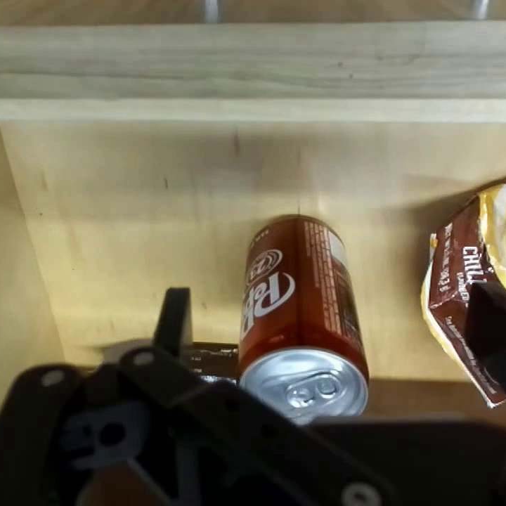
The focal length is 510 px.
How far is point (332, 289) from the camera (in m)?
0.236
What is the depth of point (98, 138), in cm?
27.1
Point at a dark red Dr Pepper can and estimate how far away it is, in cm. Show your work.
Position in the image: (298, 303)
Edge pixels: (240, 327), (355, 310)
Size in the image = sqrt((355 - 240)^2 + (327 - 310)^2) = 116 px
True size ≈ 5.3 cm
Distance = focal length * true size / size in the image = 510 * 5.3 / 116 = 23.3 cm
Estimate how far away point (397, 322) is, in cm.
32.5
